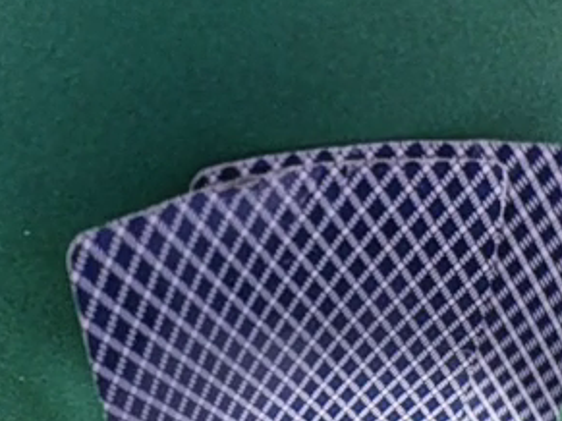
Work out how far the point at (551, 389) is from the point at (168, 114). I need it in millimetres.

80 mm

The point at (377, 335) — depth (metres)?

0.098 m

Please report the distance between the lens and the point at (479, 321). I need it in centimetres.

10.1 cm

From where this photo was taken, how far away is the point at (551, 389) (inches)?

4.2 in

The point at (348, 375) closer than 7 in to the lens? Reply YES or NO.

YES

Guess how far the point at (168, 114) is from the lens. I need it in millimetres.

79 mm

